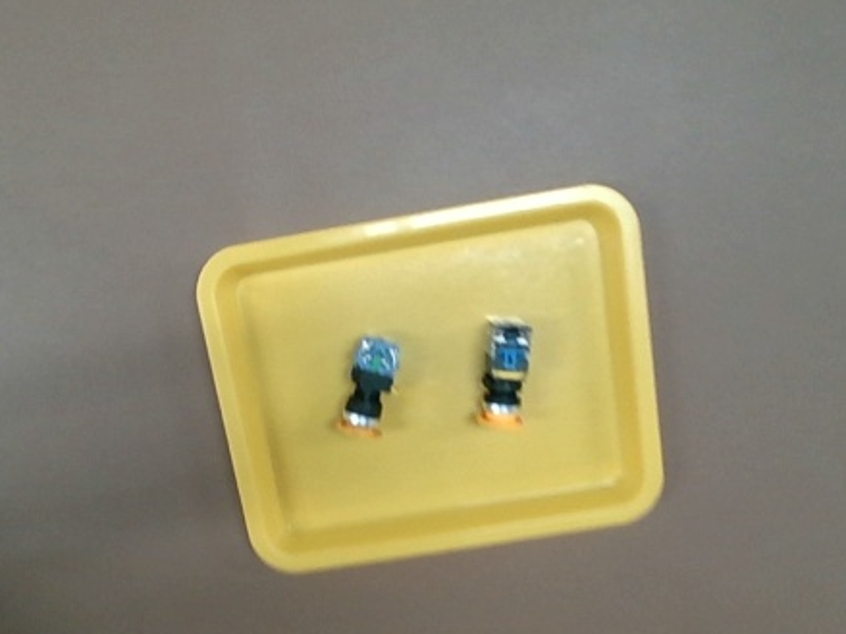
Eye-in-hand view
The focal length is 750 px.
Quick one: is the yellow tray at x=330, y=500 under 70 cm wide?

Yes

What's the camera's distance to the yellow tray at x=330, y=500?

62.9 cm

